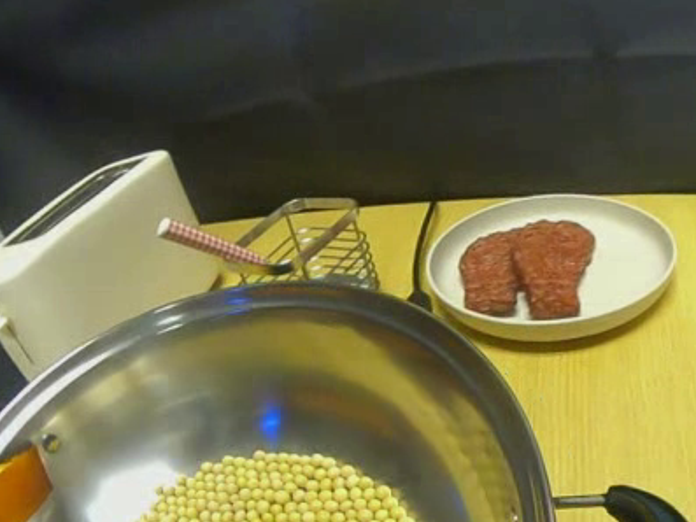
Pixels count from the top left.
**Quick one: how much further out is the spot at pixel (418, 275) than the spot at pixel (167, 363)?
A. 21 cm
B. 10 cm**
A

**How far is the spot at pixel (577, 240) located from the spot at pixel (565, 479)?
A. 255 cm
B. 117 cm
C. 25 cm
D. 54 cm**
C

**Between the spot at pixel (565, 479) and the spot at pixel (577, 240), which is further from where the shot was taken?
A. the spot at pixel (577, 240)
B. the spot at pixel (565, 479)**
A

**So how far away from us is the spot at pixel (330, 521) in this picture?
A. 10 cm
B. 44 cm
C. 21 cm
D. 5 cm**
C

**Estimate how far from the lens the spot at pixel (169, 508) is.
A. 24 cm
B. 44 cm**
A

